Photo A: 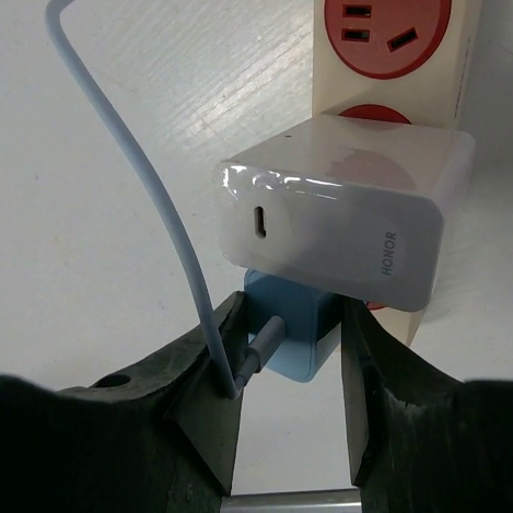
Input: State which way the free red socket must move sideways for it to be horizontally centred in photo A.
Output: left
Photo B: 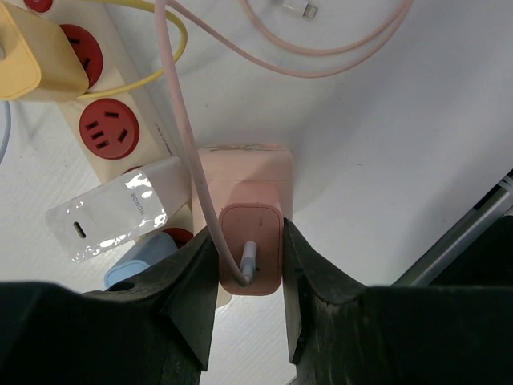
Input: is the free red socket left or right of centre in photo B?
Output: left
